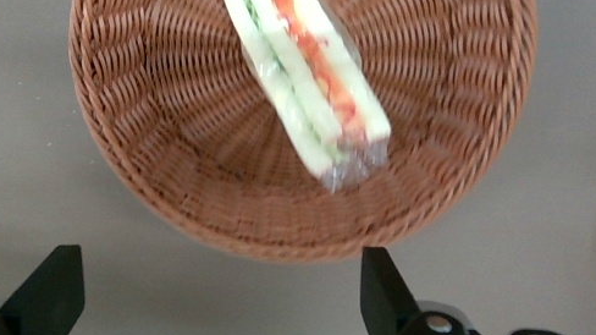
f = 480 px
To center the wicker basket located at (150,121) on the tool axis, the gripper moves 6.7 cm to the left and 0.7 cm up.
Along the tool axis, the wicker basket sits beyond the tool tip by 18.7 cm.
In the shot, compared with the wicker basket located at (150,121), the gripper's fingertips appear lower.
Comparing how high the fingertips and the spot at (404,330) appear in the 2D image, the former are higher.
